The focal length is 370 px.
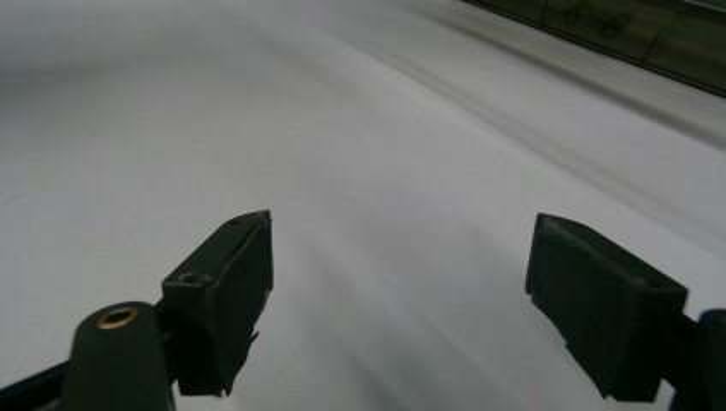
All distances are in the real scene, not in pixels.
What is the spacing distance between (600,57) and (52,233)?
324mm

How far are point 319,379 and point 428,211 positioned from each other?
8.3cm

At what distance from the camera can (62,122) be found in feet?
0.728

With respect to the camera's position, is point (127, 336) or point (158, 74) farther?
point (158, 74)

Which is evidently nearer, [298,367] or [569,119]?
[298,367]

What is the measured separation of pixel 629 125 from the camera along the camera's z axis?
197mm

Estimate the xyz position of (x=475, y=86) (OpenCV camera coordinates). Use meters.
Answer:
(0.068, -0.072, 0.225)

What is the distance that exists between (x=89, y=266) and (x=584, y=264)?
0.181 meters

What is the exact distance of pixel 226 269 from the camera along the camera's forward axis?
7.1 centimetres

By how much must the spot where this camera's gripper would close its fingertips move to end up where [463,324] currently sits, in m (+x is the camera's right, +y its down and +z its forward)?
(0.027, 0.036, 0.021)

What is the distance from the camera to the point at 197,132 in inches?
8.24

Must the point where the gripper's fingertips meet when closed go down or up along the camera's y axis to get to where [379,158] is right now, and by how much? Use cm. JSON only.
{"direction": "up", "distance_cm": 3.0}

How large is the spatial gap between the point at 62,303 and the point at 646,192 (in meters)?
0.253

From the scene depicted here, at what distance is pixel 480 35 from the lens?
264 millimetres

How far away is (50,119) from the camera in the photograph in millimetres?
224

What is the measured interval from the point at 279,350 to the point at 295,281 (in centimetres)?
2.7

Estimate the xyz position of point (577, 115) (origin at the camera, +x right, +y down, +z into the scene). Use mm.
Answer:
(119, -50, 204)

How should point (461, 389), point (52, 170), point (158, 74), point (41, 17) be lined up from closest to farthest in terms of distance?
point (461, 389) < point (52, 170) < point (158, 74) < point (41, 17)

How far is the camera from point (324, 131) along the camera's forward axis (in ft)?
0.672

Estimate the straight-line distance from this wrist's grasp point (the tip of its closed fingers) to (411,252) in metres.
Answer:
0.045

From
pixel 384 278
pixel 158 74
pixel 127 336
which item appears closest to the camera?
pixel 127 336

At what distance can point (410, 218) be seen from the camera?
0.165 meters

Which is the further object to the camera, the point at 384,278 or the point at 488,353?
the point at 384,278

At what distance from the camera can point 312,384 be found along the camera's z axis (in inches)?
4.86

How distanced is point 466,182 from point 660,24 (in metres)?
0.158

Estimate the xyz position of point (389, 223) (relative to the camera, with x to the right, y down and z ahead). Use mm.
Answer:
(12, 8, 164)

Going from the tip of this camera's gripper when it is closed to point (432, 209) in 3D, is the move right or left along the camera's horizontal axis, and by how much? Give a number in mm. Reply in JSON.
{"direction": "right", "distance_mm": 22}
